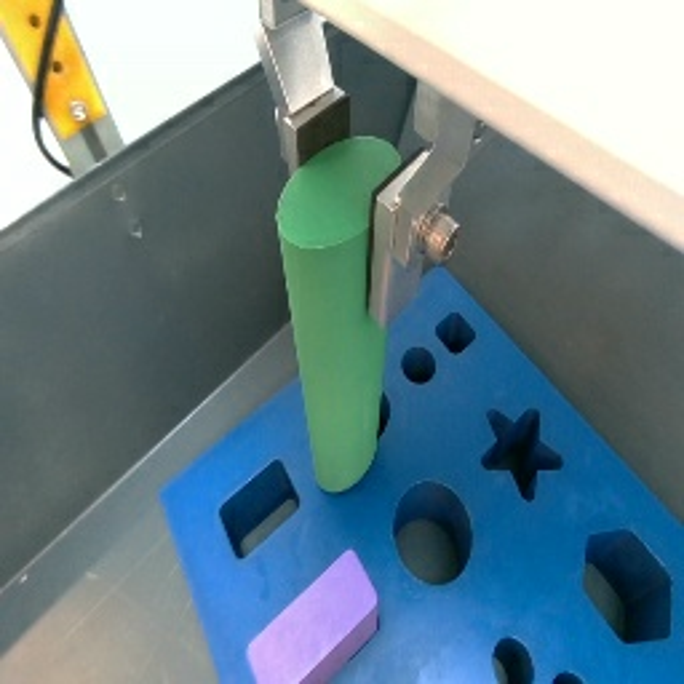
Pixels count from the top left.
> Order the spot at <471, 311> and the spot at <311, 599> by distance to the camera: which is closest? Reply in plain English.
The spot at <311, 599> is the nearer one.
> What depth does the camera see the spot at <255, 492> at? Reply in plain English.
Roughly 26.3cm.
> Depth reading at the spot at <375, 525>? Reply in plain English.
The depth is 23.4cm.
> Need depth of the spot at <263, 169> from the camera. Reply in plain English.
I'd estimate 30.7cm.
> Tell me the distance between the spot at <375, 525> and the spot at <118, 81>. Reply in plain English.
About 35.3cm apart.
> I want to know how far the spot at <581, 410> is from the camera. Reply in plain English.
The camera is 28.8cm from the spot at <581, 410>.
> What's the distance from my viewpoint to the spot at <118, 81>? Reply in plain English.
Depth: 36.4cm.
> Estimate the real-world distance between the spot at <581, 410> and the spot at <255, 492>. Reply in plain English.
~22.6cm
